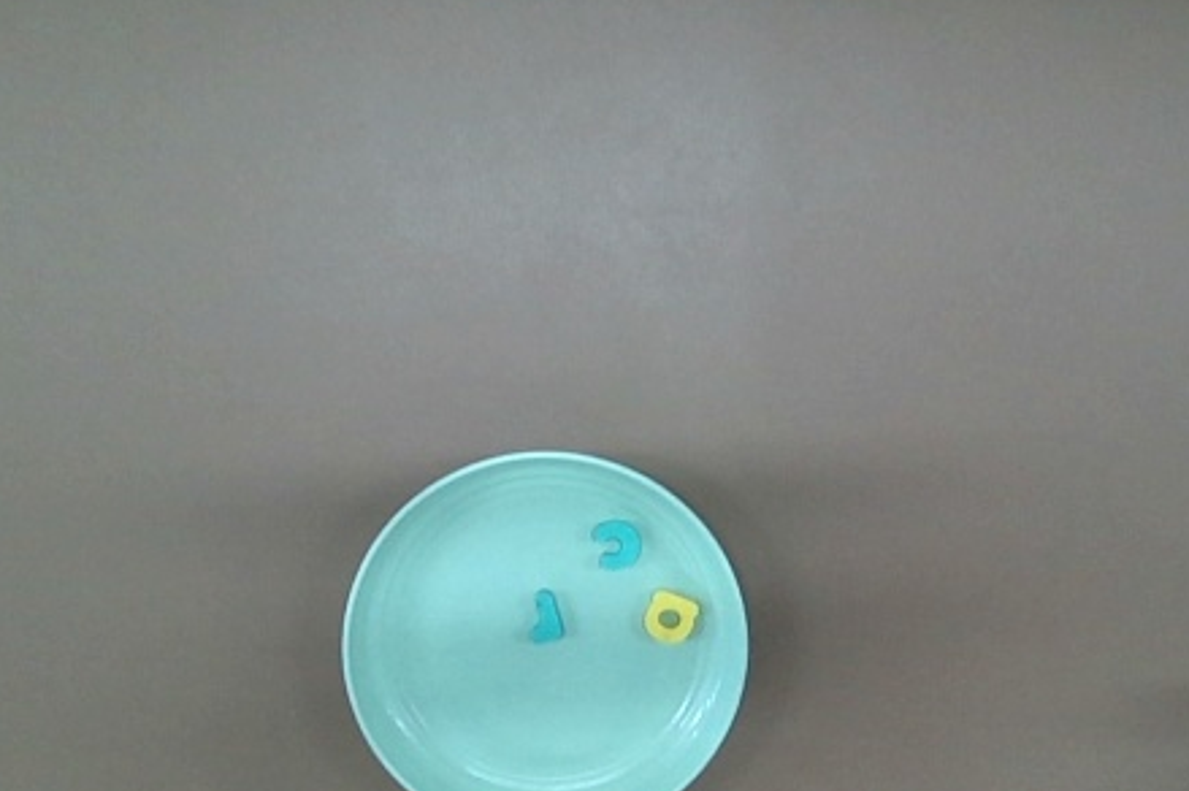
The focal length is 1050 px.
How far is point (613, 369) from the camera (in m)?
0.522
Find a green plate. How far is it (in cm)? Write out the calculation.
Location: (518, 727)
Opposite edges: (345, 647), (746, 647)
Size in pixels = 746 - 345 = 401 px
True size: about 19.5 cm
Distance = focal length * true size / size in pixels = 1050 * 19.5 / 401 = 51.1 cm
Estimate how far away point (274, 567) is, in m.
0.524
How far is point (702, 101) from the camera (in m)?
0.508
